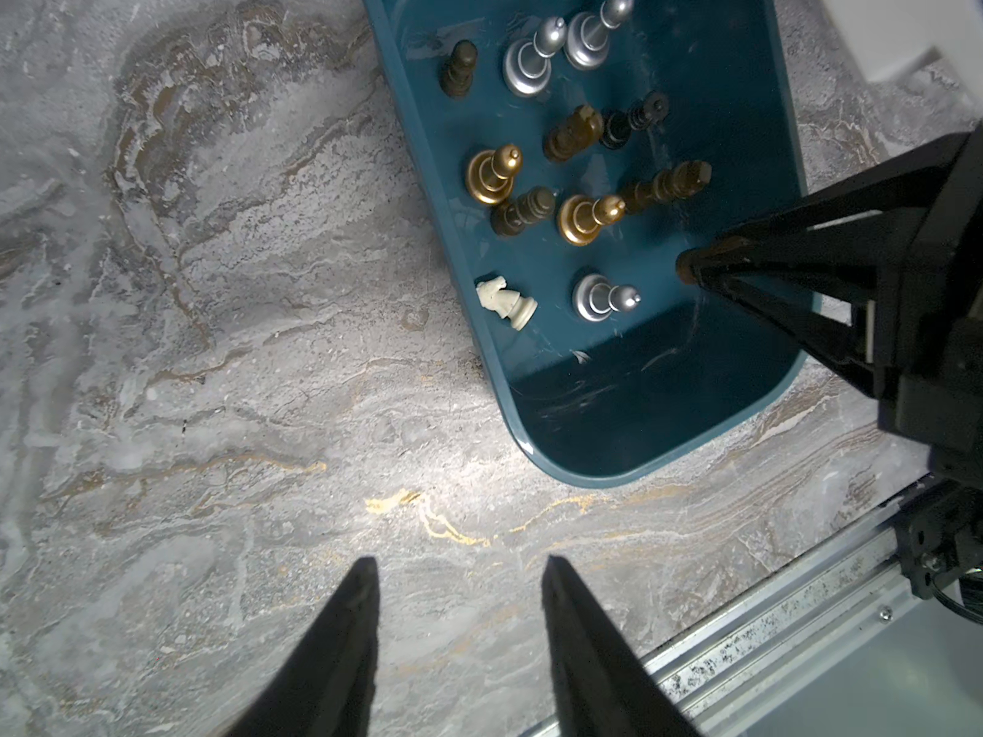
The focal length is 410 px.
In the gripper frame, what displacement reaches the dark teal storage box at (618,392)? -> 87 mm right, 37 mm down, 134 mm forward
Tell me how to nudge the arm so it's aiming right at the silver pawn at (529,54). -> 31 mm right, 116 mm up
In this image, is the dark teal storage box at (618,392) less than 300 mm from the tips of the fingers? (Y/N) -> Y
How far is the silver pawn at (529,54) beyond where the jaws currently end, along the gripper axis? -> Approx. 171 mm
